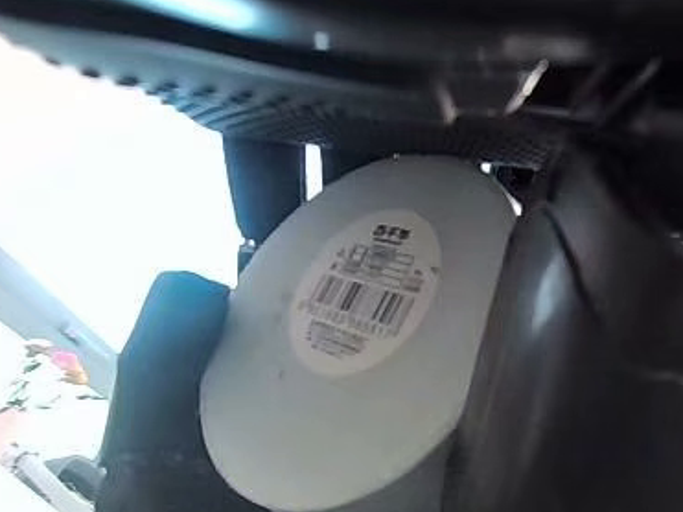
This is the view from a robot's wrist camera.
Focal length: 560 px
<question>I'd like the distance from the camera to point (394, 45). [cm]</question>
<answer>around 5.2cm</answer>
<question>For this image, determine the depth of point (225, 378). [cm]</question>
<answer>around 10.0cm</answer>
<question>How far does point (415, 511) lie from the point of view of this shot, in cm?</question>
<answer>around 7.2cm</answer>
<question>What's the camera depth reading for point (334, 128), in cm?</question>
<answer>around 7.9cm</answer>
